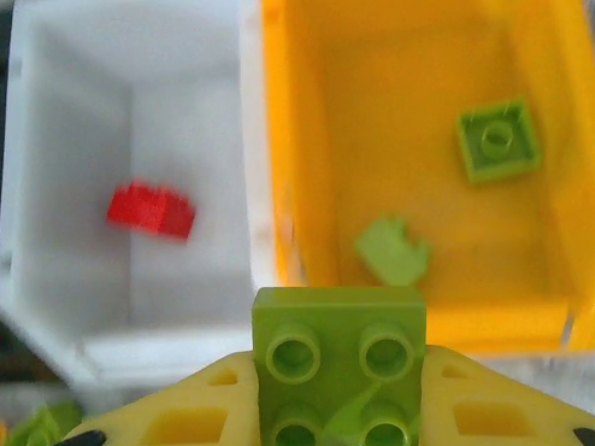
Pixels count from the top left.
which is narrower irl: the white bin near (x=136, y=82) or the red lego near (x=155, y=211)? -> red lego
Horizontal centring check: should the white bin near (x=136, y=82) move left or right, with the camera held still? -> right
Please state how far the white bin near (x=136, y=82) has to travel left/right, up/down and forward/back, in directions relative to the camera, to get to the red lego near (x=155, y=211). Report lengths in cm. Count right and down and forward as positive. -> 3.0, 7.7, -4.7
